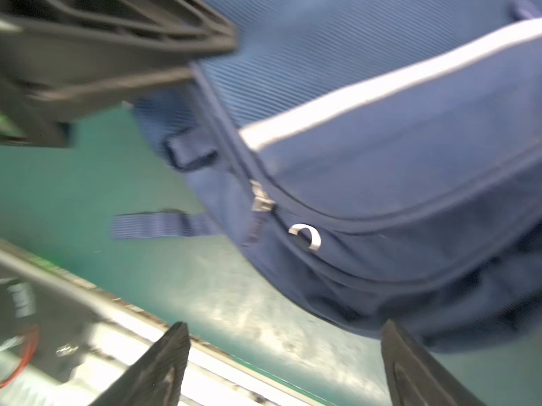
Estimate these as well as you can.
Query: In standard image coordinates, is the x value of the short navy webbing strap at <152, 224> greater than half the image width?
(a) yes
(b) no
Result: (b) no
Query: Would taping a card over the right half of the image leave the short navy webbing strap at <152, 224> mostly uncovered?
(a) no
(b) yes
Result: (b) yes
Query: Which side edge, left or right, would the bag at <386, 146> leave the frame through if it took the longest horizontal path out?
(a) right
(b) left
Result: (b) left
